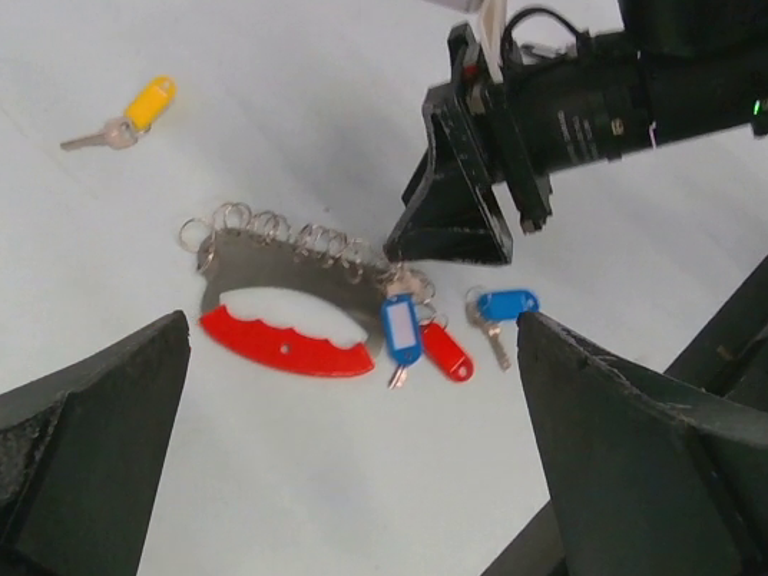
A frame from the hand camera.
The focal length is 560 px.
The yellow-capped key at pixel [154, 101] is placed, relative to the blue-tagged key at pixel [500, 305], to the left in this shot.
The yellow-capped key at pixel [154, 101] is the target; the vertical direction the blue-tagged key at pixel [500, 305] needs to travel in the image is up.
